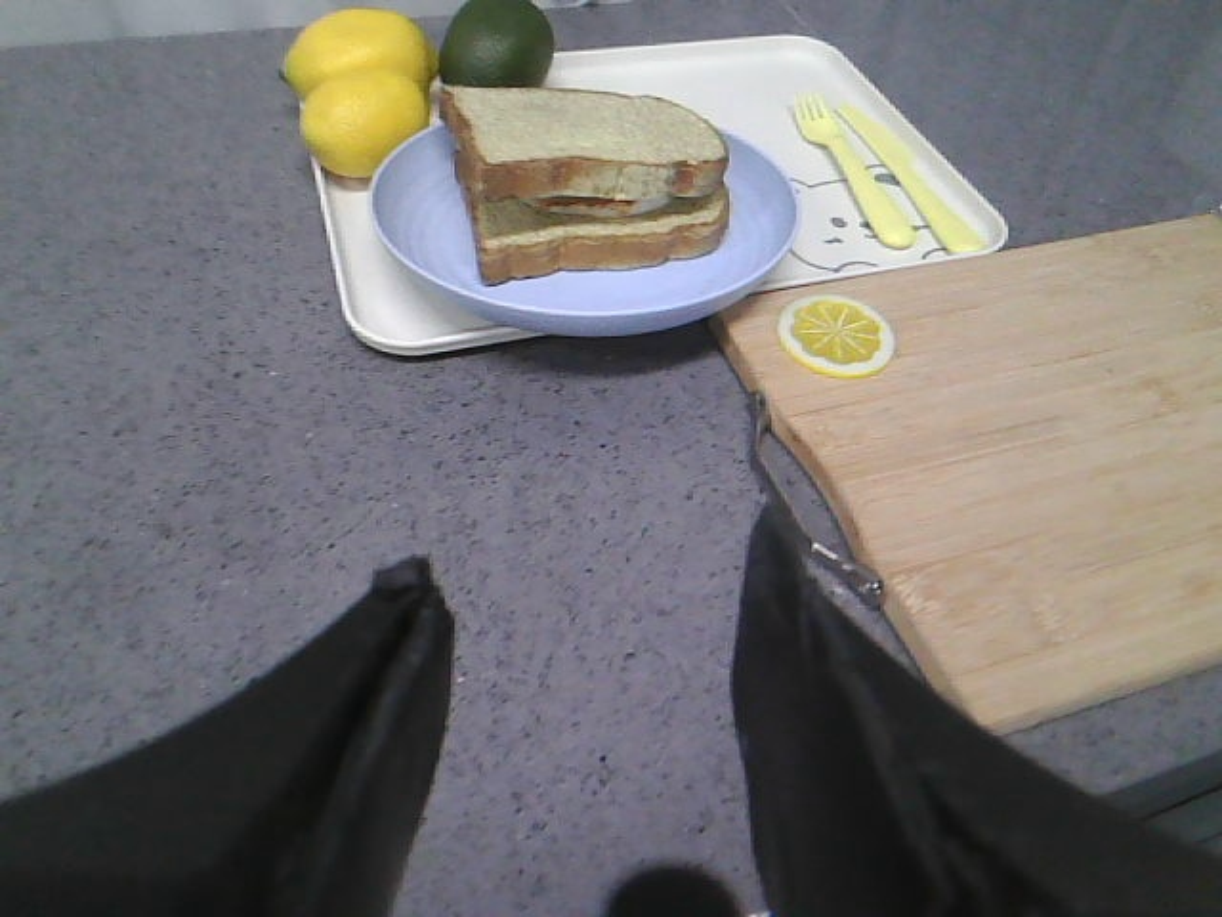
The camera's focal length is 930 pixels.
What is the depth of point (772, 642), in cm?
11.4
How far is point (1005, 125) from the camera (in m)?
0.651
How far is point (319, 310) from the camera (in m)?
0.476
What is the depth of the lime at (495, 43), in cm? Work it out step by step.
Actual span ~ 6.8 cm
Edge pixels: (443, 43), (554, 43)
Apparent span = 554 - 443 = 111 px
Depth = focal length * actual span / apparent span = 930 * 6.8 / 111 = 57.0 cm
